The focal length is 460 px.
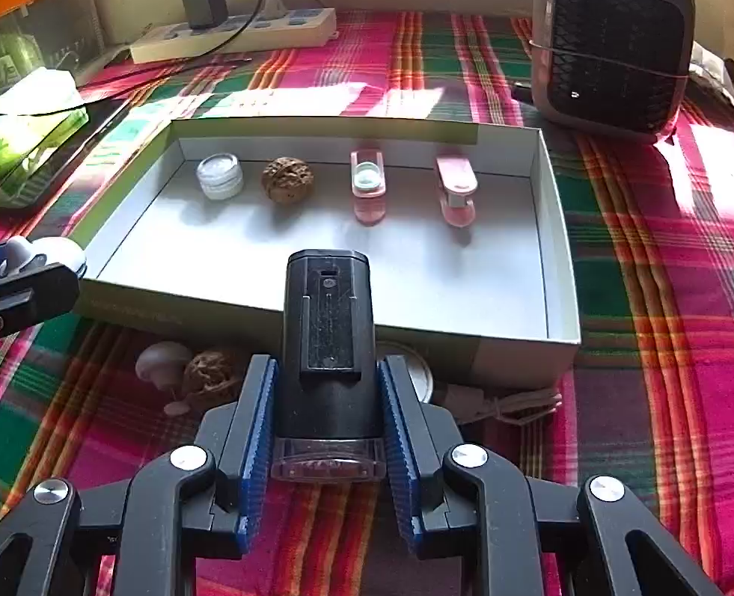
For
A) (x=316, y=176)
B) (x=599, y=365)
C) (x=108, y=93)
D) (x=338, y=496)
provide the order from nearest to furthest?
(x=338, y=496)
(x=599, y=365)
(x=316, y=176)
(x=108, y=93)

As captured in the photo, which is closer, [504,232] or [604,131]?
[504,232]

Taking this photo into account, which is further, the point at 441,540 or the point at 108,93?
the point at 108,93

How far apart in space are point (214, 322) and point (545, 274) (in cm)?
15.4

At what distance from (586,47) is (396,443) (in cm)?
28.4

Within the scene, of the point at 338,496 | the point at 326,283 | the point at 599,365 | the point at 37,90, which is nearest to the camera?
the point at 326,283

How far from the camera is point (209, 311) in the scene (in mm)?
174

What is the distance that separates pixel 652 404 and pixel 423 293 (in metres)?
0.119

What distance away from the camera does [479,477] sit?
3.05 inches

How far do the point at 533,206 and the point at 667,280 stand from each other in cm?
8.9

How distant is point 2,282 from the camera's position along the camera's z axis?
115 millimetres

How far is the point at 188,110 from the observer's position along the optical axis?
1.166ft

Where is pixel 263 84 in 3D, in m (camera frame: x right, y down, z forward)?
(-0.091, -0.191, 0.374)

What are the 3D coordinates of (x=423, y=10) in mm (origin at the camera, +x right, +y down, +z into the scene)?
(80, -363, 503)

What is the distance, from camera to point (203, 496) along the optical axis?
74mm

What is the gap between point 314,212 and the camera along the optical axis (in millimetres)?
255

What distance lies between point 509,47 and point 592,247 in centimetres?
30.2

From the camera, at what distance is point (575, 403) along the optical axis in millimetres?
175

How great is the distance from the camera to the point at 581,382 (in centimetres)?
18.1

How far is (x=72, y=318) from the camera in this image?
216 mm

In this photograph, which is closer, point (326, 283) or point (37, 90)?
point (326, 283)

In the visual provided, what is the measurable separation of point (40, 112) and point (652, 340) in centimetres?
50.8

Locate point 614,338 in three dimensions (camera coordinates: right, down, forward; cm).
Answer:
(11.6, 2.1, 19.3)
